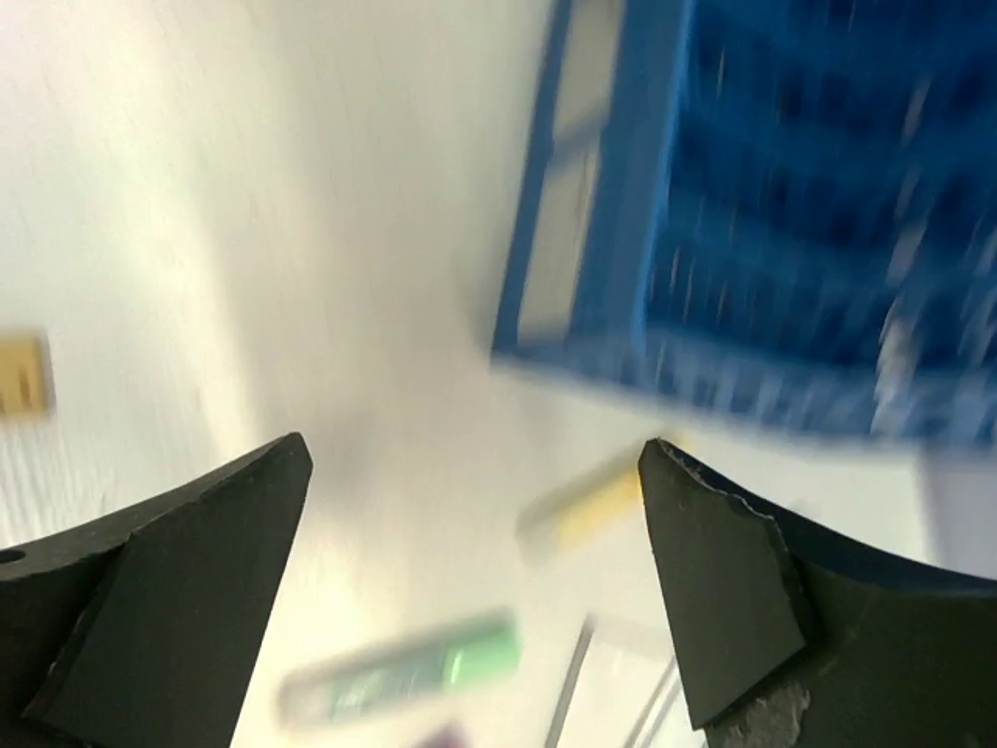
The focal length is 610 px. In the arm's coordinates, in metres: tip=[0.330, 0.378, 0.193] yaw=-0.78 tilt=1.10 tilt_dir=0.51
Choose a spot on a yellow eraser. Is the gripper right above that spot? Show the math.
Yellow eraser: at (22, 351)
Where the gripper would land: (323, 459)
Gap right in the picture ≈ -0.122 m
Gap up in the picture ≈ 0.041 m
Picture right, in the arm's axes = (cos(yaw), sin(yaw)) = (cos(-0.78), sin(-0.78)) = (0.711, -0.703)
Picture up, in the arm's axes = (-sin(yaw), cos(yaw)) = (0.703, 0.711)
Move = gap right × picture right + gap up × picture up = -0.122 × (0.711, -0.703) + 0.041 × (0.703, 0.711) = (-0.058, 0.115) m
New position = tip + move = (0.330, 0.378) + (-0.058, 0.115) = (0.272, 0.493) m
Distance to move = √((-0.058)² + 0.115²) = 0.129 m
Lined up (within 0.02 m)? 0.129 ≥ 0.02, so no
